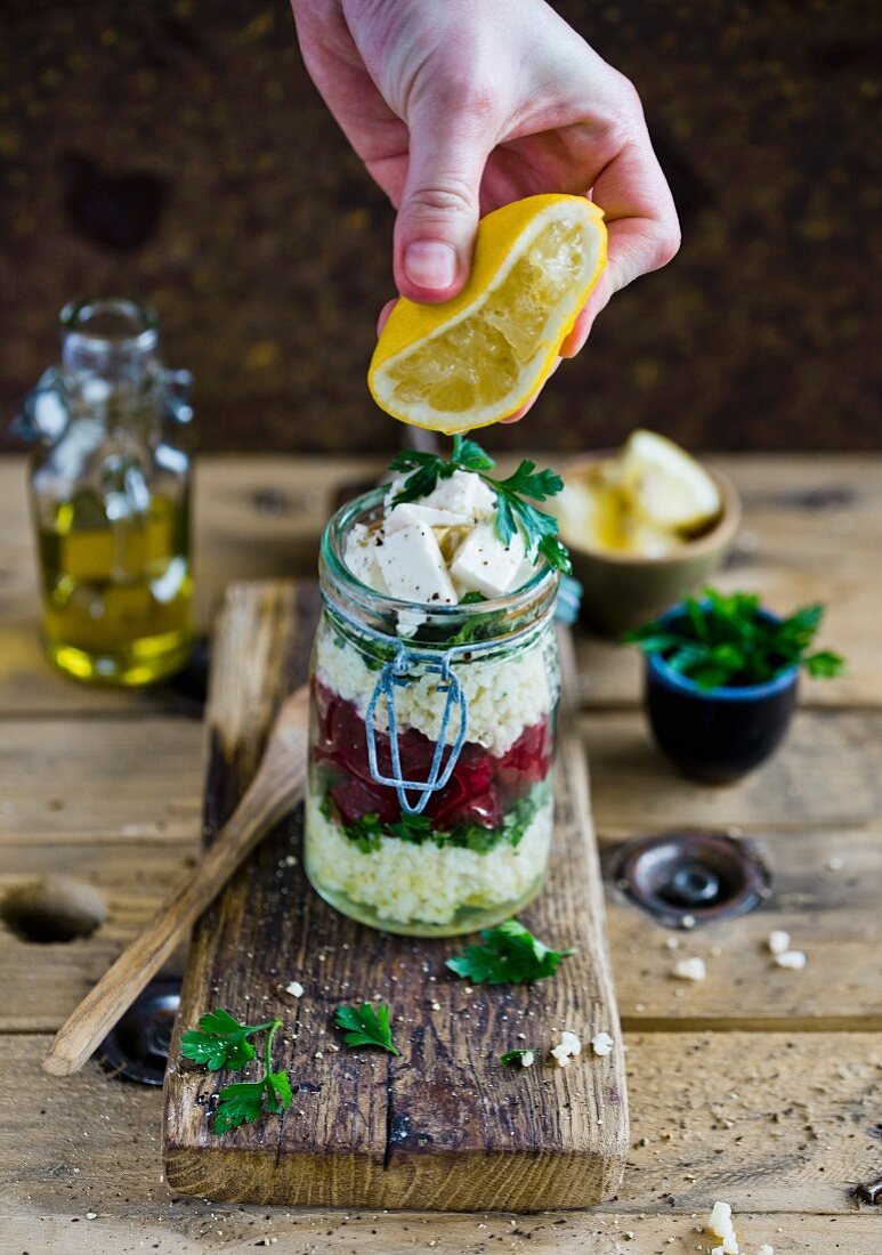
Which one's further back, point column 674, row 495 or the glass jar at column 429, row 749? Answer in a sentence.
Of point column 674, row 495 and the glass jar at column 429, row 749, the one farther from the camera is point column 674, row 495.
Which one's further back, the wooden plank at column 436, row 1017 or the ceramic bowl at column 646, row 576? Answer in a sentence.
Of the wooden plank at column 436, row 1017 and the ceramic bowl at column 646, row 576, the one farther from the camera is the ceramic bowl.
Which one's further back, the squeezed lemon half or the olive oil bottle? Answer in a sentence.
Of the squeezed lemon half and the olive oil bottle, the one farther from the camera is the olive oil bottle.
